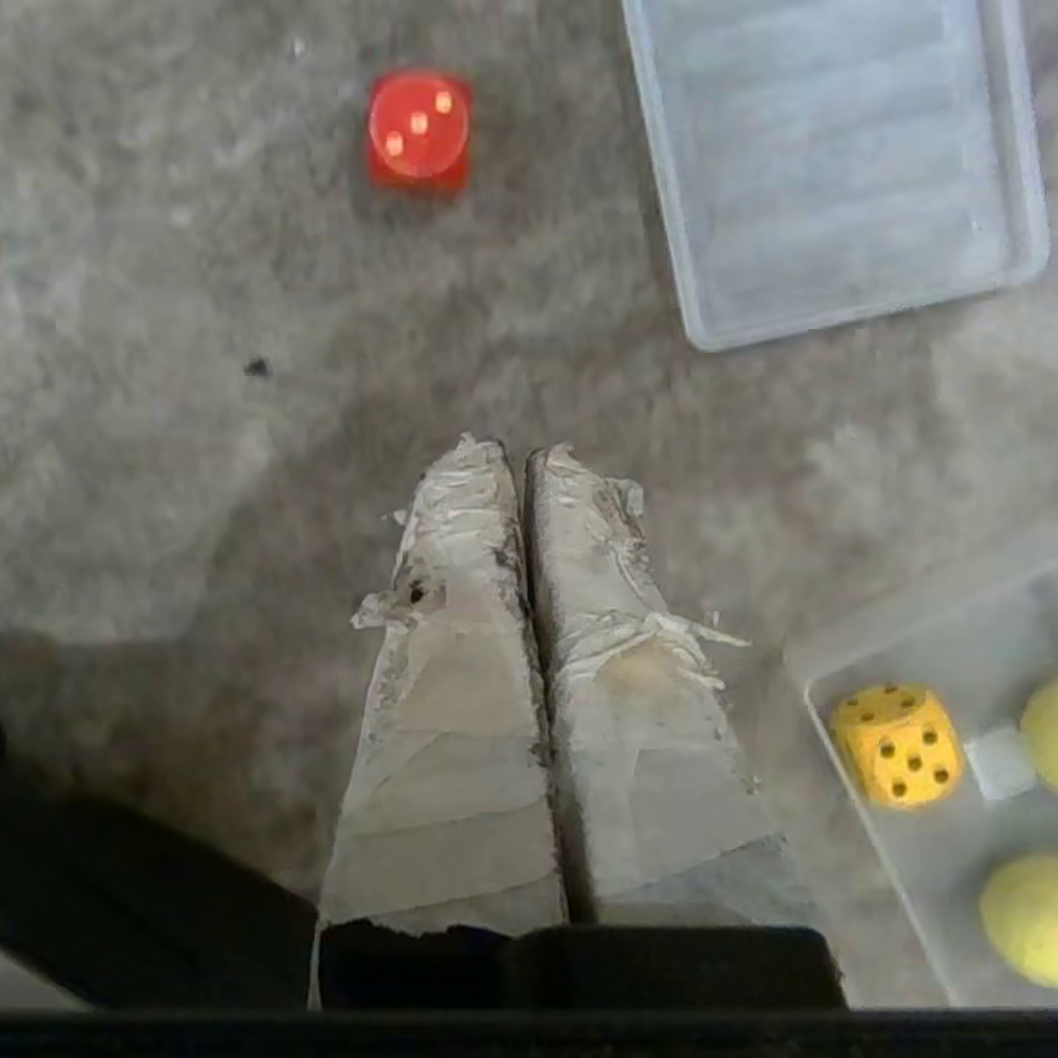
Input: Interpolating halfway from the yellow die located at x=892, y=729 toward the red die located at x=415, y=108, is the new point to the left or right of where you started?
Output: left
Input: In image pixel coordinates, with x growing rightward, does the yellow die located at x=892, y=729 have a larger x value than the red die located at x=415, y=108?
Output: yes
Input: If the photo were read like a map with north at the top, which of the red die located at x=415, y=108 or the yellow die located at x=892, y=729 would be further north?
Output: the red die
